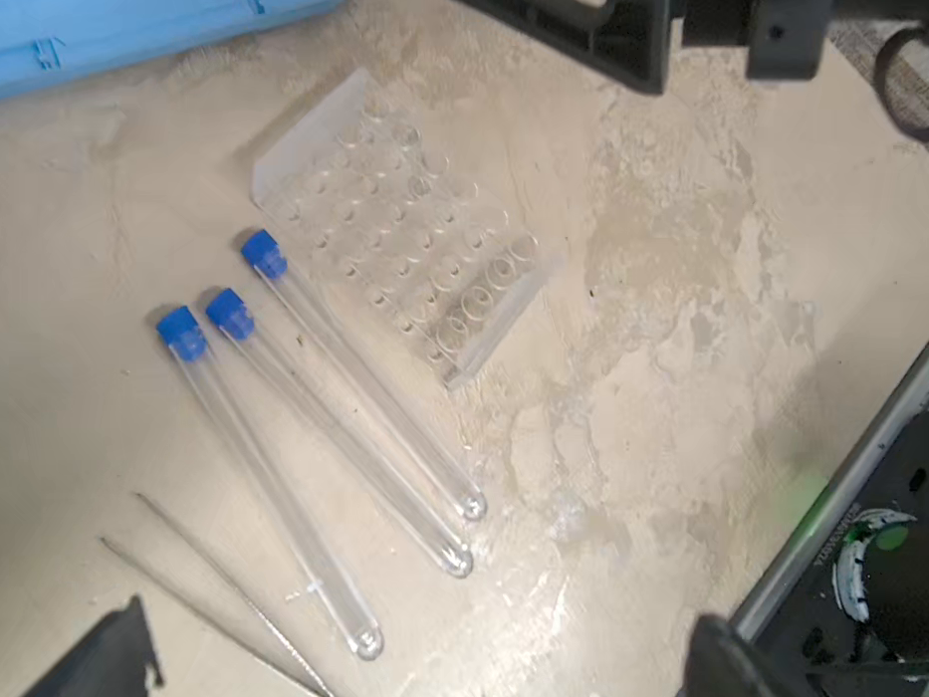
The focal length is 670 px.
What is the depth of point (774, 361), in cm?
37.5
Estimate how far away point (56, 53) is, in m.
0.33
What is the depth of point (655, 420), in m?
0.35
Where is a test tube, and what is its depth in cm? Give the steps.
Position in the image: (179, 328)
Opposite edges: (168, 313), (376, 657)
Size in the image = √((376 − 168)² + (657 − 313)²) = 402 px
Physical size ≈ 16.3 cm
Distance = focal length × physical size / size in the image = 670 × 16.3 / 402 = 27.2 cm
